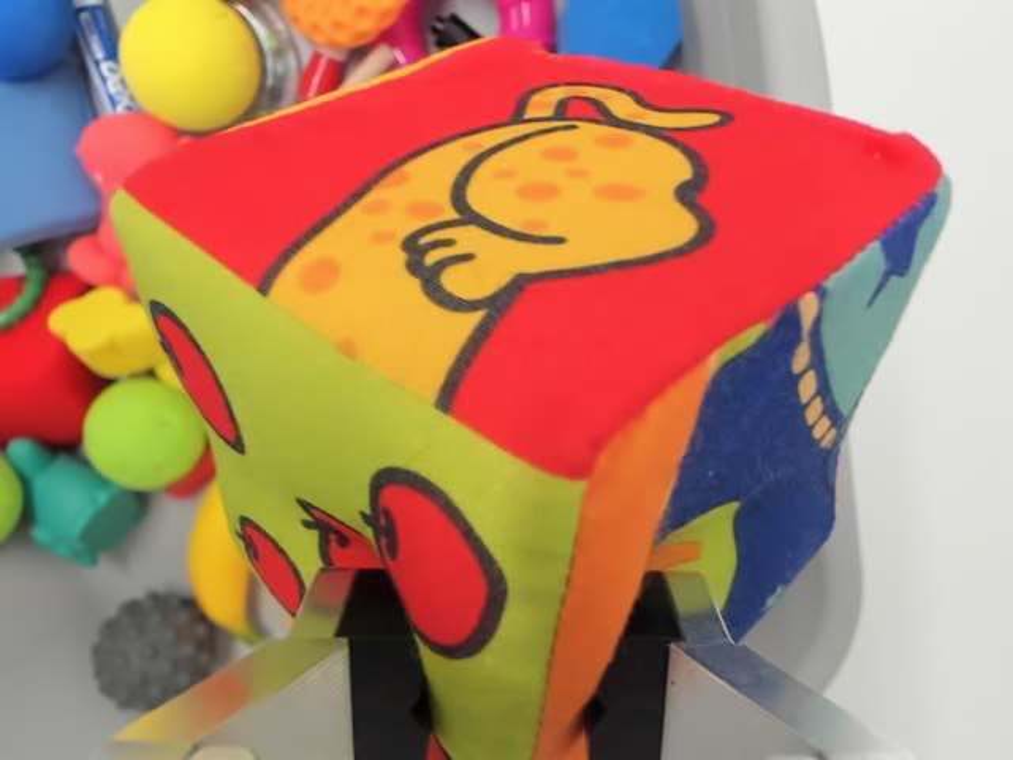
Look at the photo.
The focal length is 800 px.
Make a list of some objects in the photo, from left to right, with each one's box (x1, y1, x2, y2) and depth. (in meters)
- teal rubber toy: [0, 458, 24, 543]; 0.431 m
- teal rubber toy: [0, 0, 74, 81]; 0.364 m
- blue plastic block: [0, 59, 101, 250]; 0.396 m
- teal rubber toy: [6, 439, 144, 565]; 0.434 m
- yellow rubber toy: [47, 287, 179, 386]; 0.392 m
- pink rubber toy: [68, 112, 192, 293]; 0.382 m
- blue marker: [74, 0, 139, 114]; 0.397 m
- green ball: [84, 378, 206, 491]; 0.420 m
- gray spiky ball: [92, 592, 218, 711]; 0.464 m
- yellow ball: [120, 0, 261, 133]; 0.365 m
- yellow rubber toy: [187, 483, 260, 643]; 0.476 m
- teal rubber toy: [559, 0, 682, 68]; 0.358 m

